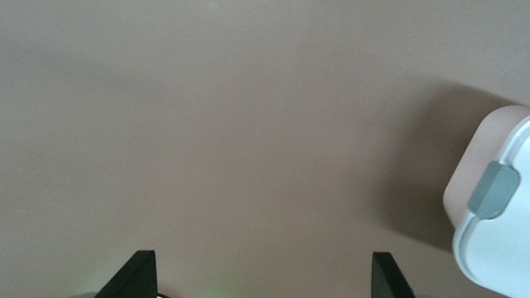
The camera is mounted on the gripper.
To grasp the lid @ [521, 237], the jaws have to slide right.
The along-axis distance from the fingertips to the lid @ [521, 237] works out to 21.2 cm.
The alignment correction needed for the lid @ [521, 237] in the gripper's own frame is 25.6 cm right and 6.7 cm down.
